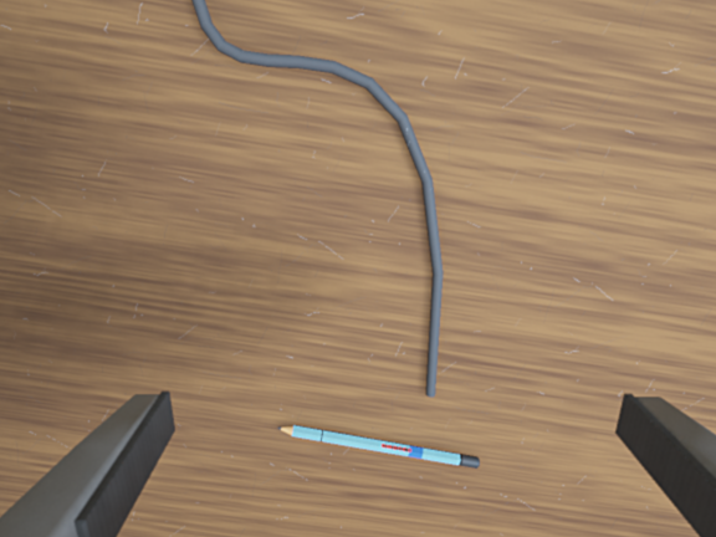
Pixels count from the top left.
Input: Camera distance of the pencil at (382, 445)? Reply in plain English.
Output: It's roughly 0.290 m from the lens.
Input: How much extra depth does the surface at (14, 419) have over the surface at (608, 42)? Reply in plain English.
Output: Roughly 0.062 m farther from the camera.
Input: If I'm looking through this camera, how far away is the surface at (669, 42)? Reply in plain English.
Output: Looks like 0.226 m.
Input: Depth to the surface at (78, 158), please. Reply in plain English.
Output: 0.238 m.
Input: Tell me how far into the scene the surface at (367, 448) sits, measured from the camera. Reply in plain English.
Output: It's about 0.290 m away.
